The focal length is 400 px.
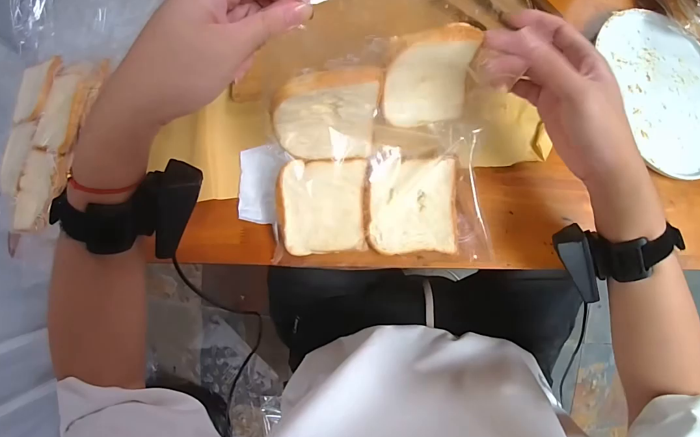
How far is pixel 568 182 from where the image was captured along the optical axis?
1.263 ft

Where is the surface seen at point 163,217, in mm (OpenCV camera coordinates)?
(-133, -3, 263)

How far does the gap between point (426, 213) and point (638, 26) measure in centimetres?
38.3

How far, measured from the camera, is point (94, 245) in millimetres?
231

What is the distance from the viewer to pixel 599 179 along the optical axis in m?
0.26

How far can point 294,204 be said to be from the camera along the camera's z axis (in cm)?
38.9

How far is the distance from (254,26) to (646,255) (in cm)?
32.7

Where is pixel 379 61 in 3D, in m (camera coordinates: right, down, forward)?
(0.019, -0.120, 0.289)

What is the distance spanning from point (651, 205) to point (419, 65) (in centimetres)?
22.0

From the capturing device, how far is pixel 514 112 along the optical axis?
39.6 centimetres

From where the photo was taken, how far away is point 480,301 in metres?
0.69

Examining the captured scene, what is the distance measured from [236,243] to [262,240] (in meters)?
0.03

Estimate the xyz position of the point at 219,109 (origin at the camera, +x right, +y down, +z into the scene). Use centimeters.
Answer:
(-14.8, -12.4, 42.4)

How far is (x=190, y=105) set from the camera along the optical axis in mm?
207

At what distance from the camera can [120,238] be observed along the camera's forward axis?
24.3cm

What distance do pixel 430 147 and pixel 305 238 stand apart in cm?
15.0

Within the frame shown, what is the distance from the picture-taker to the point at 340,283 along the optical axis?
571mm
